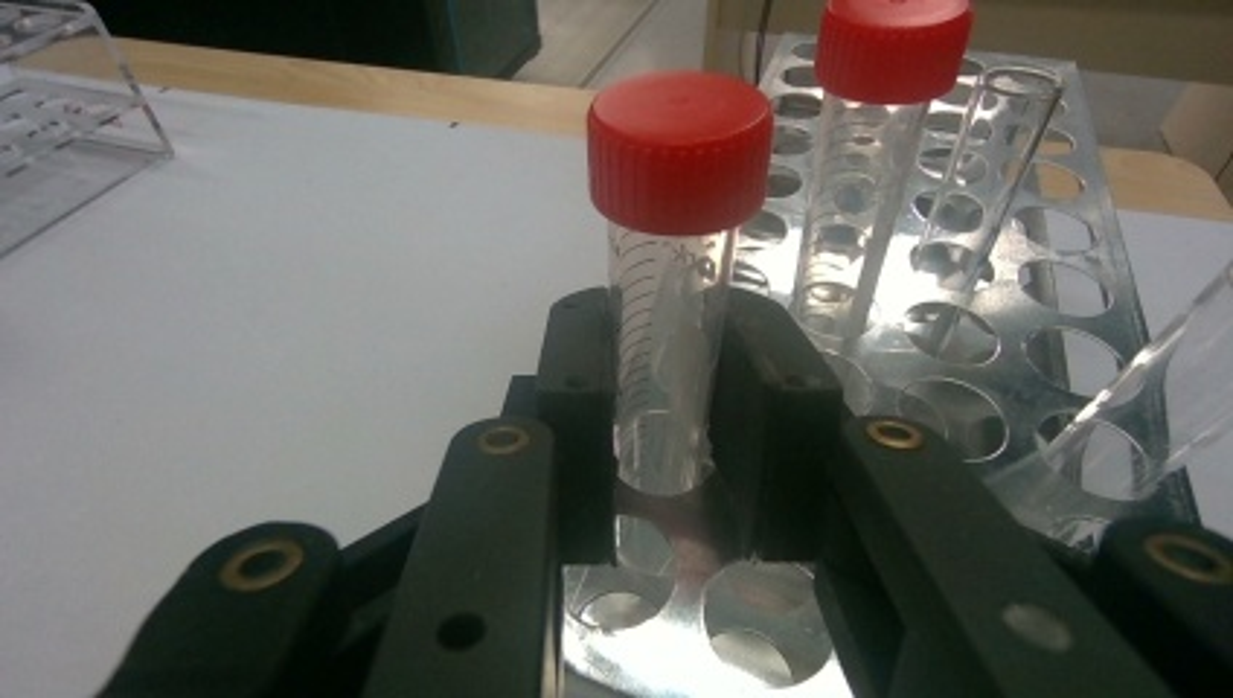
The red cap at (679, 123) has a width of 0.019 m.
